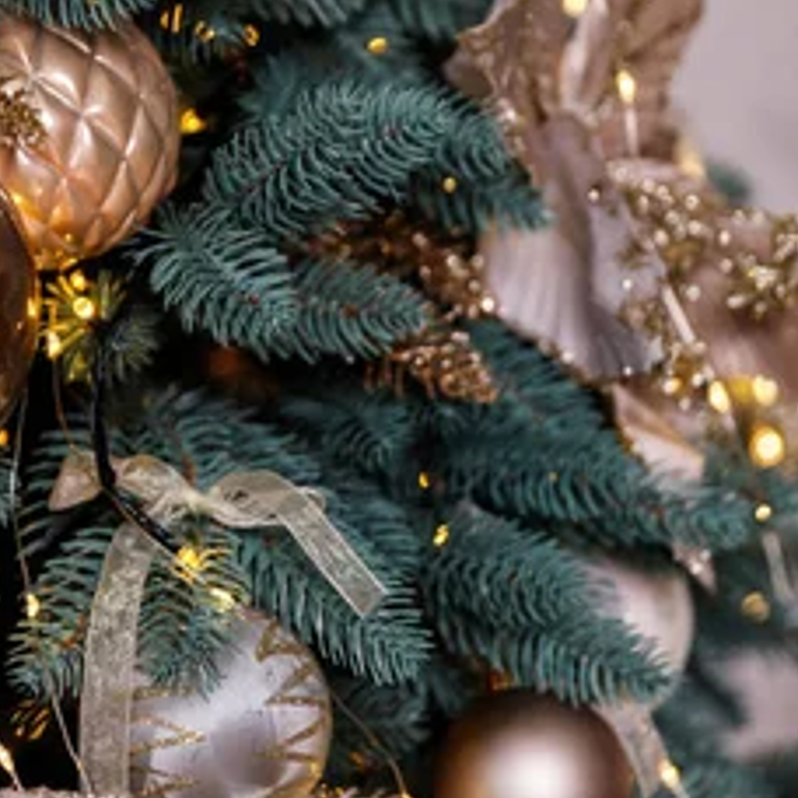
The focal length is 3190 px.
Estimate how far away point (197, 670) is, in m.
0.911
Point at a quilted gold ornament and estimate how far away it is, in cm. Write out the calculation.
Pixel: (85, 134)
Edge pixels: (75, 33), (92, 253)
Span in pixels = √((92 - 75)² + (253 - 33)²) = 221 px
True span ≈ 6.4 cm
Distance = focal length × true span / span in pixels = 3190 × 6.4 / 221 = 92.4 cm
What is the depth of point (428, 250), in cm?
106.1
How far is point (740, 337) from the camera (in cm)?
111.6
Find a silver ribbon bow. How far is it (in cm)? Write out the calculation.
Pixel: (134, 572)
Edge pixels: (78, 747), (278, 477)
Span in pixels = √((278 - 78)² + (747 - 477)²) = 336 px
True span ≈ 9.7 cm
Distance = focal length × true span / span in pixels = 3190 × 9.7 / 336 = 92.1 cm
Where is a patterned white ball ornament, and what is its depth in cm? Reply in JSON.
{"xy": [232, 740], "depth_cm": 91.7}
